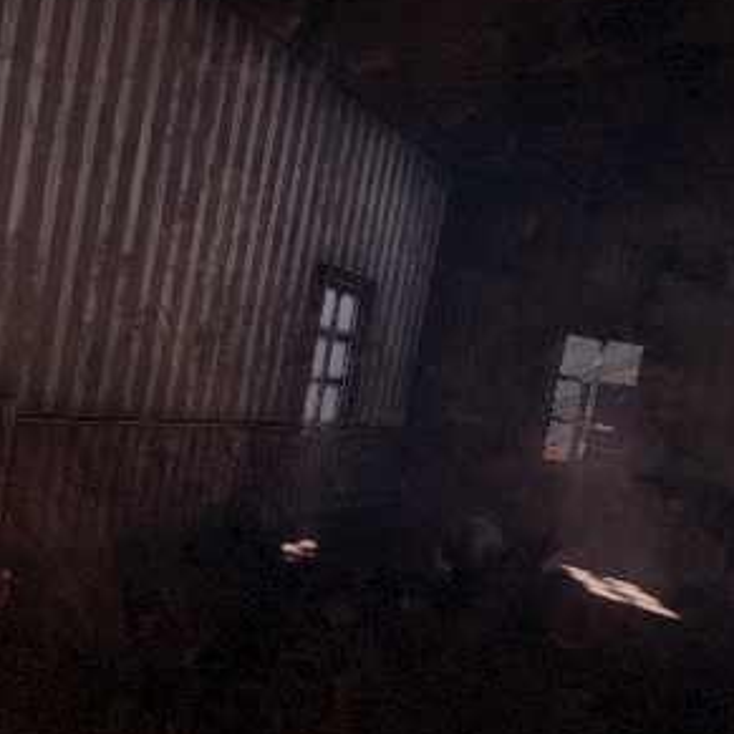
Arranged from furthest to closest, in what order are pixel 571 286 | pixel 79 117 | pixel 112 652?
1. pixel 571 286
2. pixel 79 117
3. pixel 112 652

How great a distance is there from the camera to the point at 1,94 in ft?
13.4

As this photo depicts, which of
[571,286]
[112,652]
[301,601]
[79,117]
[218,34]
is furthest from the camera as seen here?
[571,286]

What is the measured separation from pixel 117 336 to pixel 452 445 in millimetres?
4806

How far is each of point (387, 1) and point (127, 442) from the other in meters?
3.48

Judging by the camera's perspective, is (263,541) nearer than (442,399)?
Yes

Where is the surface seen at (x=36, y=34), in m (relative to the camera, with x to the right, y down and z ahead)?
(-1.80, -1.80, 4.23)

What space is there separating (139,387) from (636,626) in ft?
12.8

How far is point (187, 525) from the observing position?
19.8ft

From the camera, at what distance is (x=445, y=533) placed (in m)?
8.04

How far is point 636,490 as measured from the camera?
8.22m

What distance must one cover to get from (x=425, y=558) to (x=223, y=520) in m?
1.71

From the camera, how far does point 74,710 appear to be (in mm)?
2919

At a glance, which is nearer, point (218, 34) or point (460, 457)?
point (218, 34)

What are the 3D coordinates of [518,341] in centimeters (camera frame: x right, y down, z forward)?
(151, -24, 888)

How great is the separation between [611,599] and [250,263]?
12.9 feet

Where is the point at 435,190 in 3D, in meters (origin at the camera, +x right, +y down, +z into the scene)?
(0.66, -1.88, 9.05)

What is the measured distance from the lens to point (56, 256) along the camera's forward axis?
457 cm

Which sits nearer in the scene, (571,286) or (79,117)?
(79,117)

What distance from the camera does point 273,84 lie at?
20.3ft

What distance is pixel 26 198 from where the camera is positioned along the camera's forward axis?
432 cm

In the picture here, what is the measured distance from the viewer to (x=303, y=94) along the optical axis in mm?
6567

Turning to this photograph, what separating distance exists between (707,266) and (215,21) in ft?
16.8
